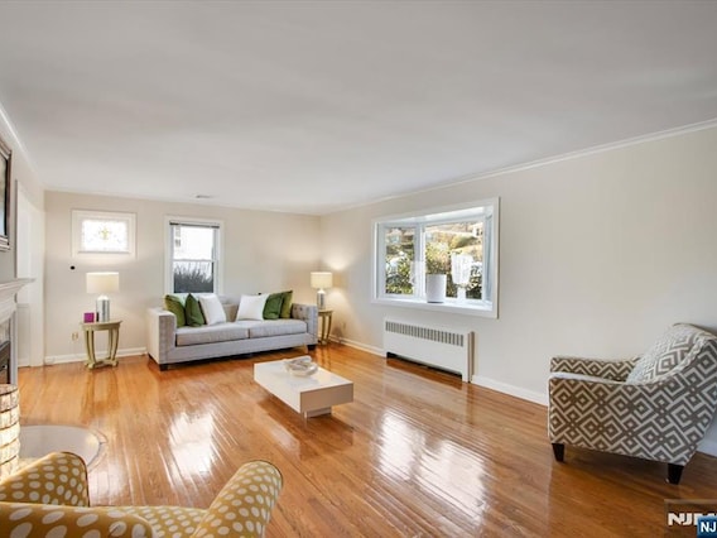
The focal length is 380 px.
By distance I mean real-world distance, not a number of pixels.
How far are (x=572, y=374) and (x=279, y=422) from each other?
226cm

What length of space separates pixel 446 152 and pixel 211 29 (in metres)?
2.26

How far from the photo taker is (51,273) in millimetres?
4806

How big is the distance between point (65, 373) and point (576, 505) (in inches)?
205

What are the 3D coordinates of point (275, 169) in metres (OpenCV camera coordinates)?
(-0.87, -1.03, 3.96)

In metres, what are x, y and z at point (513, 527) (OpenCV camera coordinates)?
(0.77, 1.29, 1.96)

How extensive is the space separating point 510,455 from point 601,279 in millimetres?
1694

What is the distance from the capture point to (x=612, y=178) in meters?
3.28

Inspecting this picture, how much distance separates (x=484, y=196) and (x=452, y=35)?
9.03 feet

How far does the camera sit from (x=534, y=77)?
6.90 feet

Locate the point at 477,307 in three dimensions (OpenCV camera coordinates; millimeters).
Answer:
(1367, 445, 4488)

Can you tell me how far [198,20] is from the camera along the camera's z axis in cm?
157

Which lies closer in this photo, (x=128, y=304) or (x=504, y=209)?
(x=504, y=209)

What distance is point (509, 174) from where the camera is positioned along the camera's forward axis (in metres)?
4.03

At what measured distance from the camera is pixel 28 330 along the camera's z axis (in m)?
4.62

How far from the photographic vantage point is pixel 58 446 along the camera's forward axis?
264 centimetres

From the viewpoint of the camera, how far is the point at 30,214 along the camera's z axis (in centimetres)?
434

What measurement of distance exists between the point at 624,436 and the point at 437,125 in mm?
2358

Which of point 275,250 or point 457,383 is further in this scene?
point 275,250

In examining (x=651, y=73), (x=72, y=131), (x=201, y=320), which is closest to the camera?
(x=651, y=73)

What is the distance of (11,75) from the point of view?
2.00 metres

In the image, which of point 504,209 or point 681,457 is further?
point 504,209

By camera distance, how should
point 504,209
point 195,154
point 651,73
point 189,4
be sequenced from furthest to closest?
point 504,209 → point 195,154 → point 651,73 → point 189,4
